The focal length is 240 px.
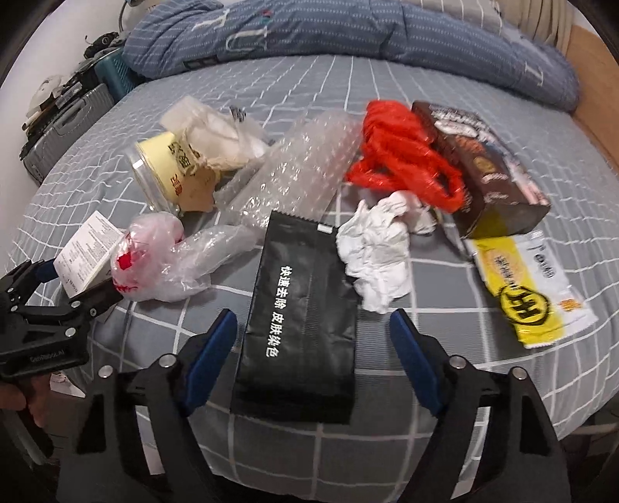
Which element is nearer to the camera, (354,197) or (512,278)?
(512,278)

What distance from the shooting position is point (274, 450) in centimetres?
9.5

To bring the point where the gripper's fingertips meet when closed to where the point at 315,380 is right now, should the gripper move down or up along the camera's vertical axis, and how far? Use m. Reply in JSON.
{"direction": "down", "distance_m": 0.026}

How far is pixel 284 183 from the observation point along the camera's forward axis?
15.6 centimetres

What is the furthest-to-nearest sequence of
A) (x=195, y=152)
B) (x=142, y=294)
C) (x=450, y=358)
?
1. (x=195, y=152)
2. (x=142, y=294)
3. (x=450, y=358)

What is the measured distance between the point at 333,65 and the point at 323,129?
1.509 feet

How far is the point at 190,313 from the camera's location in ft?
0.455

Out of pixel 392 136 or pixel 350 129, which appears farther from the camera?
pixel 350 129

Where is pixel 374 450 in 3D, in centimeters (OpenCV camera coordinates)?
(3.1, 10.5, 9.0)

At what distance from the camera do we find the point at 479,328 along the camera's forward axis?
0.392ft

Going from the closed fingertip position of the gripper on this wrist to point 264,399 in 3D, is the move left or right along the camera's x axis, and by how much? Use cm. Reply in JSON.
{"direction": "left", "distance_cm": 2.7}

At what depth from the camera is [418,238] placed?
0.540 feet

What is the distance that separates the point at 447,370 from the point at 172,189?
190 mm

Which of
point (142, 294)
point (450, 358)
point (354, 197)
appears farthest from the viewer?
point (354, 197)

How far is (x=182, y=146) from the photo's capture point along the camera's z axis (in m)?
0.144

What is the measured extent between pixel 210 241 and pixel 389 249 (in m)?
0.105

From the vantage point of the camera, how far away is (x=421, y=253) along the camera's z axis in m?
0.156

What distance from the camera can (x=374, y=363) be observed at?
0.115 m

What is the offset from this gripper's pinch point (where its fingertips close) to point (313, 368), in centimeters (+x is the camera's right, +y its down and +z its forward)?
(-0.2, 2.1, -2.1)

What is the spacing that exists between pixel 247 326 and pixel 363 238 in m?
0.079

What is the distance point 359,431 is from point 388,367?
39mm

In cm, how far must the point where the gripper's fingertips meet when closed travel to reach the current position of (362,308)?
2.7

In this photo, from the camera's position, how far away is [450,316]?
127 mm

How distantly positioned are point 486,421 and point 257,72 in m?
0.704

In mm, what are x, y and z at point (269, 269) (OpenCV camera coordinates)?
(-26, 10, 132)

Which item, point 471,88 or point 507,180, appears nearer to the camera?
point 507,180

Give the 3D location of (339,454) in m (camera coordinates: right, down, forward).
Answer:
(0.012, 0.106, 0.091)
